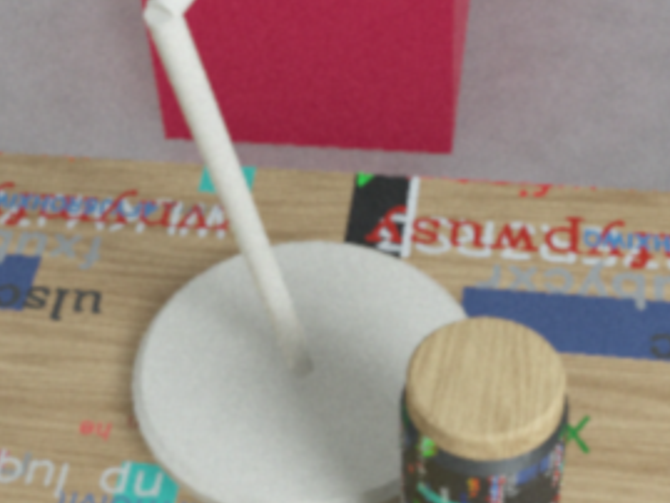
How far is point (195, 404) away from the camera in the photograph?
0.710 meters

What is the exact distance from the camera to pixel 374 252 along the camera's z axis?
0.772m

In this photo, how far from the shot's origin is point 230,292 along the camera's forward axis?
757 millimetres

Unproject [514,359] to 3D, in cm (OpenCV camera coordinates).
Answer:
(6.6, 4.0, 56.3)

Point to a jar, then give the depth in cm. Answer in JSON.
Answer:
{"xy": [481, 474], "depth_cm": 55.2}

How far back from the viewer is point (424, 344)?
0.570 meters

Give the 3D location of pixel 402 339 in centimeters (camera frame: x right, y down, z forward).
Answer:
(3.2, 4.3, 73.2)

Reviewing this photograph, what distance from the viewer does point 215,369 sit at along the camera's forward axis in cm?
72.4

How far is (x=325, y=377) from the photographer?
2.356 ft

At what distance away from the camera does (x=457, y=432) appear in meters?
0.543

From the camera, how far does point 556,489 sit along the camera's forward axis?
58.7cm
